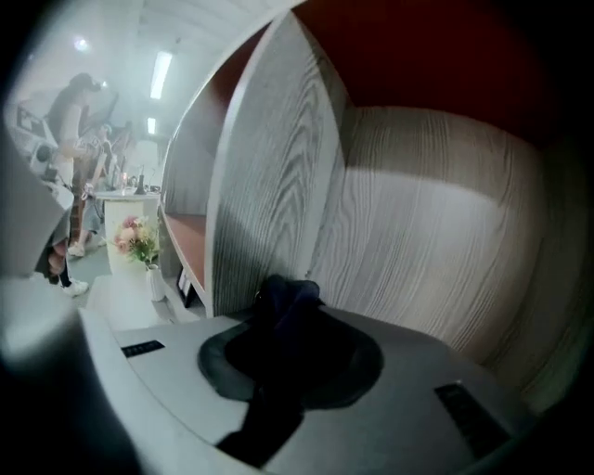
How far away from the viewer does the spot at (223,258) sit? Answer: About 2.5 inches
Of the spot at (187,142) and the spot at (375,202), which is a longer way from the camera? Answer: The spot at (187,142)
Camera-to-spot at (218,303) range? Answer: About 2.6 inches
